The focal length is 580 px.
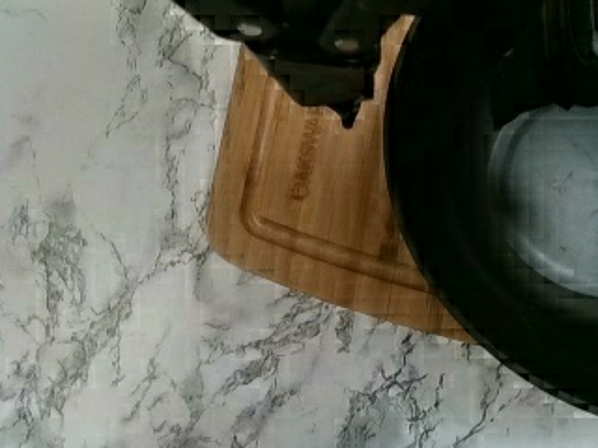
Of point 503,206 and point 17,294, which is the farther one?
point 17,294

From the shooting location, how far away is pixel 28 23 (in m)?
0.32

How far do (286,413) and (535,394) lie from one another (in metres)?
0.10

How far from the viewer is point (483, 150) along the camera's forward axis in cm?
22.8

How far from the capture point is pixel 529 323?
0.21 m

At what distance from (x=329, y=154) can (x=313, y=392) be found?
0.10 metres

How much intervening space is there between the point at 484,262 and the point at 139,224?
0.16m

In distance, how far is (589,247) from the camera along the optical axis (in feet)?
0.74

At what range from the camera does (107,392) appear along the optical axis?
0.27 meters

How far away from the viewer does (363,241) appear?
0.791 feet

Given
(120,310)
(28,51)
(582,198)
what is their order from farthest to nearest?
(28,51)
(120,310)
(582,198)

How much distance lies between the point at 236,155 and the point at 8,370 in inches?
6.07

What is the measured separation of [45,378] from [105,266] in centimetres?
6.0

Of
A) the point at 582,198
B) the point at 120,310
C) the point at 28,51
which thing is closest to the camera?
the point at 582,198

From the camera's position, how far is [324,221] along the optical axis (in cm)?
24.6

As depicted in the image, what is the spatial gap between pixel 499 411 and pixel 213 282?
0.450 feet

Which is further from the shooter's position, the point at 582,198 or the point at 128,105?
the point at 128,105

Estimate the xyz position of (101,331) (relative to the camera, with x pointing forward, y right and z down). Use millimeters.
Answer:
(279, -93, 51)

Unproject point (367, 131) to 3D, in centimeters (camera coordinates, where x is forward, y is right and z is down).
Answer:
(24.9, 3.0, -4.0)

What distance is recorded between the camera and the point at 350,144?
0.25 meters

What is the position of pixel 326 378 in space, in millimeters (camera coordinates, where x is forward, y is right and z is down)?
(254, 12, 68)

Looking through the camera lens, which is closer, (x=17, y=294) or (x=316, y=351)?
(x=316, y=351)

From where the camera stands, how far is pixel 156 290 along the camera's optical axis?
277 millimetres
